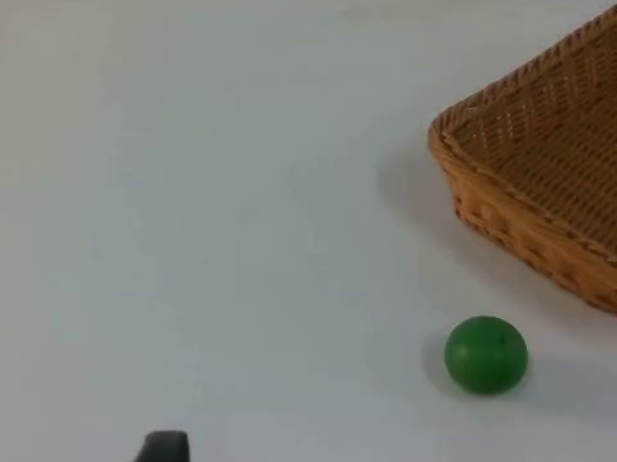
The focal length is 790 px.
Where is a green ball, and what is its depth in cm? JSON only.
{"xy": [486, 353], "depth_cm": 42.4}
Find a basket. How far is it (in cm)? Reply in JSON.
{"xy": [523, 149], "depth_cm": 55.6}
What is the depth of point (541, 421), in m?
0.439
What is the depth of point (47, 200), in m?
0.554
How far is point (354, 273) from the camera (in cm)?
50.8
